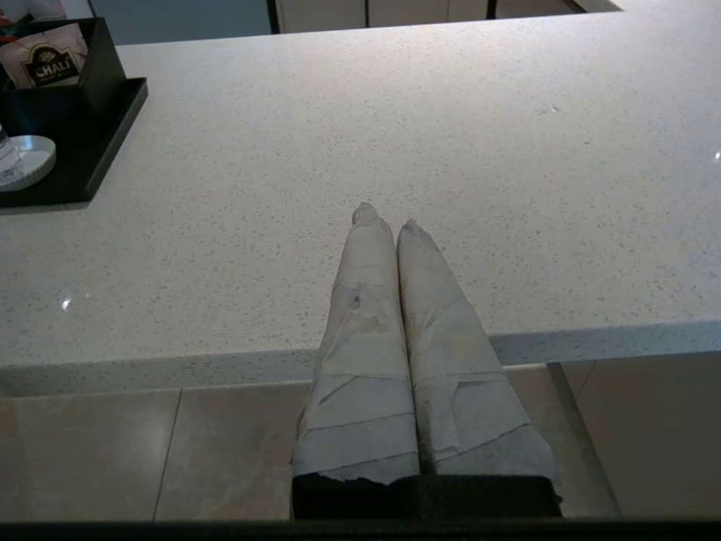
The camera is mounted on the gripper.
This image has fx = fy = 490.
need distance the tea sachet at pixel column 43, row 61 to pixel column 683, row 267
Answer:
656 mm
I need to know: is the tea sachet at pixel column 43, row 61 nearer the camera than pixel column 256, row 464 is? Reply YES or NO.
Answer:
YES
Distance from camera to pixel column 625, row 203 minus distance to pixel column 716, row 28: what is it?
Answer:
-253 mm
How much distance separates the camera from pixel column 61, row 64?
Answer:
526 mm
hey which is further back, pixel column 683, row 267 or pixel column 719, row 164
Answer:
pixel column 719, row 164
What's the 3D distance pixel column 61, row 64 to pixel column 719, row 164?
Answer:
694 mm
